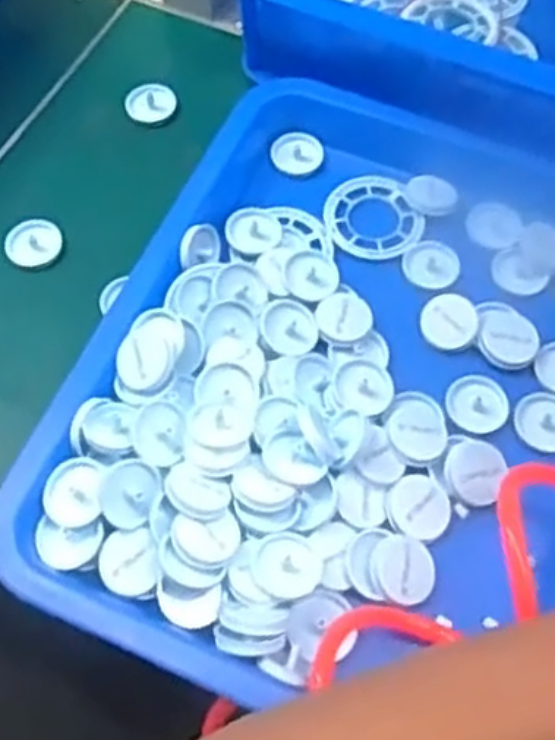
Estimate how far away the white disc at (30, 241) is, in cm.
54.8
